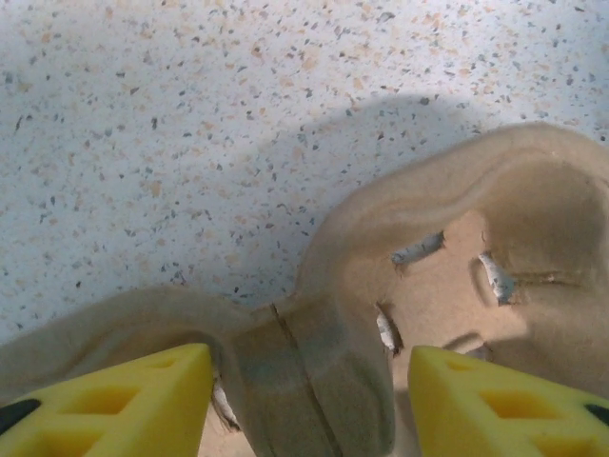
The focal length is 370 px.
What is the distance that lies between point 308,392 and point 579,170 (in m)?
0.10

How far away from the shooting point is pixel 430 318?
14.1 cm

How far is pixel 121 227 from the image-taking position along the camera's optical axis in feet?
0.44

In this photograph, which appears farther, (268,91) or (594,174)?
(268,91)

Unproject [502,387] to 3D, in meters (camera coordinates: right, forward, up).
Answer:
(0.037, 0.069, -0.030)

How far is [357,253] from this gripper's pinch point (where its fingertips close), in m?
0.03

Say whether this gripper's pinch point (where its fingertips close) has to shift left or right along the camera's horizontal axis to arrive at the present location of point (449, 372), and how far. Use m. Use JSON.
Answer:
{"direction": "right", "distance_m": 0.028}

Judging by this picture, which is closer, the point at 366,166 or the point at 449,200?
the point at 449,200

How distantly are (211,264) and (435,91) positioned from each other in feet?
0.36

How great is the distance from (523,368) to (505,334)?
0.01 meters

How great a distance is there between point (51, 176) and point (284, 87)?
9.1 cm

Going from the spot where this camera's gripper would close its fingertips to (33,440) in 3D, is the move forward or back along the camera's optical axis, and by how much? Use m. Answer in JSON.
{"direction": "back", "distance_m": 0.037}

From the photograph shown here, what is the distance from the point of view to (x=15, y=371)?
0.12 m

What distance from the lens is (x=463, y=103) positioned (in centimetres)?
14.7

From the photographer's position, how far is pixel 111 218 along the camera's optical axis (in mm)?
134

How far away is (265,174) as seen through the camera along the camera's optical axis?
5.49 inches

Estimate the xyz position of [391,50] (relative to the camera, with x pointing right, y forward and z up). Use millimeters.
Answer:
(34, 145, 70)

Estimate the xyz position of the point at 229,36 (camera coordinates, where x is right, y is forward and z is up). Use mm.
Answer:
(-28, 140, 73)

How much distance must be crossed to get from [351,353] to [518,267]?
0.08 metres

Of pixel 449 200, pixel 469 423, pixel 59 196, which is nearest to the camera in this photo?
pixel 469 423

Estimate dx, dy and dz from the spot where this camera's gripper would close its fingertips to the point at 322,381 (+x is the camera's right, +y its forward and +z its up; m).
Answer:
(0.003, 0.002, -0.005)

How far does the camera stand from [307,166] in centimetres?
14.1

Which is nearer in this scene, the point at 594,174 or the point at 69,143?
the point at 594,174

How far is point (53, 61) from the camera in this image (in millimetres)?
135

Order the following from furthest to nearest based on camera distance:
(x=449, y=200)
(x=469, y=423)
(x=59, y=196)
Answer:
(x=59, y=196) > (x=449, y=200) > (x=469, y=423)

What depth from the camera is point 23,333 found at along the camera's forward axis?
130mm

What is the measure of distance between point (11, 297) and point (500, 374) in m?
0.15
